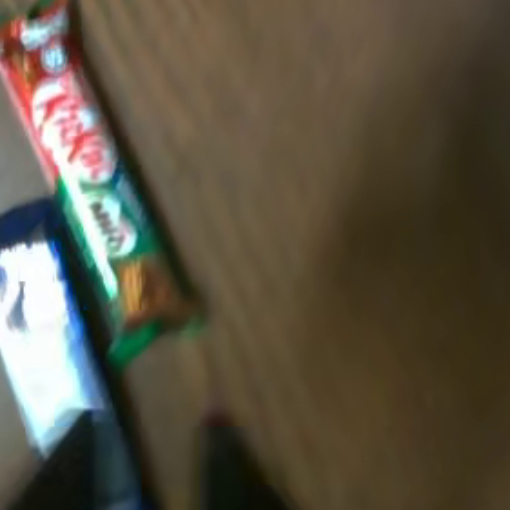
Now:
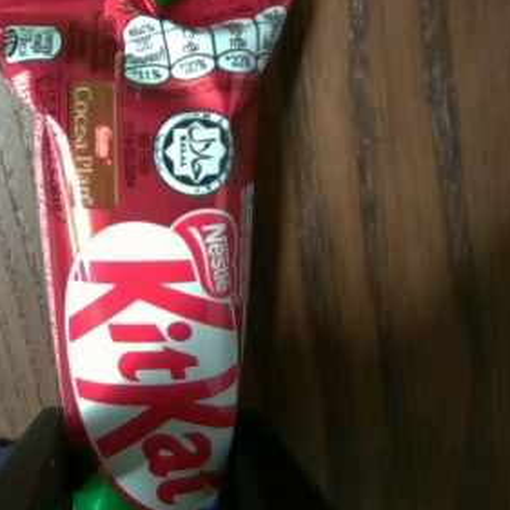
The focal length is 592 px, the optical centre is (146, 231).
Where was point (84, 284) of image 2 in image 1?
[37, 111]
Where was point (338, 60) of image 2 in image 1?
[103, 26]
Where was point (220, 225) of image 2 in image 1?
[72, 76]
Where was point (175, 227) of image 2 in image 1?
[59, 84]
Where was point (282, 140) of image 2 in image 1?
[94, 59]
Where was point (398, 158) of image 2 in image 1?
[136, 53]
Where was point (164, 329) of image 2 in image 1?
[68, 116]
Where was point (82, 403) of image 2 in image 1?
[47, 153]
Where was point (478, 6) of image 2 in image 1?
out of view
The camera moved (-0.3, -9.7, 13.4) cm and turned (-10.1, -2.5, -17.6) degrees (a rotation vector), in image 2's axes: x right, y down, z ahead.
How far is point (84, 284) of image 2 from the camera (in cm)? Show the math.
Same point in image 1: (37, 111)
Lens distortion: small
Without the rotation = (37, 111) rotated by (10.1, 2.5, 17.6) degrees = (118, -26)
Parallax in y = -26 − 284 = -310 px
Pixels from centre = -26 − 231 = -257 px
Depth = (focal length × move down − pixels from centre × move ahead) / parallax = (592 × (-9.7) − (-257) × 13.4) / (-310) = (-5742.4 − (-3443.8)) / (-310) = -2298.6 / (-310) = 7.4 cm
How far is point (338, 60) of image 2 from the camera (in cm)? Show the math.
Same point in image 1: (103, 26)
Lens distortion: small
Without the rotation = (103, 26) rotated by (10.1, 2.5, 17.6) degrees = (212, -98)
Parallax in y = -98 − 60 = -158 px
Pixels from centre = -98 − 231 = -329 px
Depth = (focal length × move down − pixels from centre × move ahead) / parallax = (592 × (-9.7) − (-329) × 13.4) / (-158) = (-5742.4 − (-4408.6)) / (-158) = -1333.8 / (-158) = 8.4 cm
